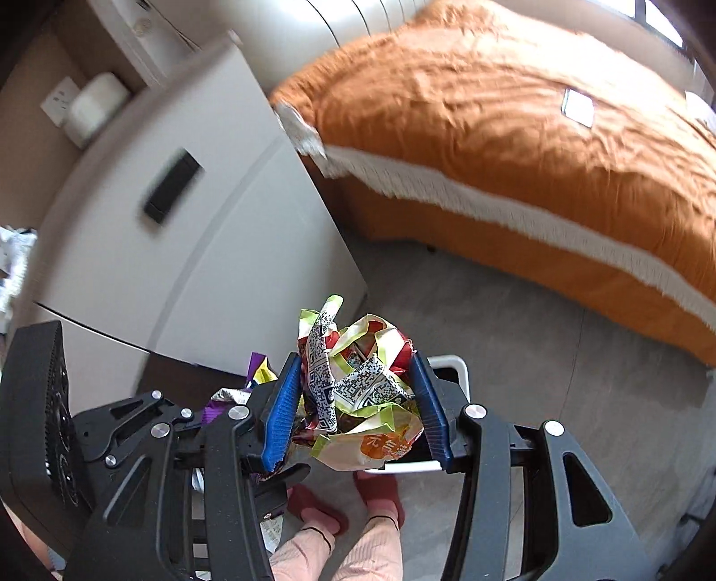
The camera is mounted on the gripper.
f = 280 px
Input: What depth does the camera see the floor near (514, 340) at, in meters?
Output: Around 0.711 m.
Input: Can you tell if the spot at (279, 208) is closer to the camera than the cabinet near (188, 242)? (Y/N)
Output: N
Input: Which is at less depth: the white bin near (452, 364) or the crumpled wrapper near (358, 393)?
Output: That would be the crumpled wrapper.
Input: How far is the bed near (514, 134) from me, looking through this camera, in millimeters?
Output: About 370 mm.
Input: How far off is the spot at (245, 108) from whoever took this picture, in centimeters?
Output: That's 24.5 cm.
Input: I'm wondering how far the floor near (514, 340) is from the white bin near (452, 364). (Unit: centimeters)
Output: They're about 38.6 cm apart.
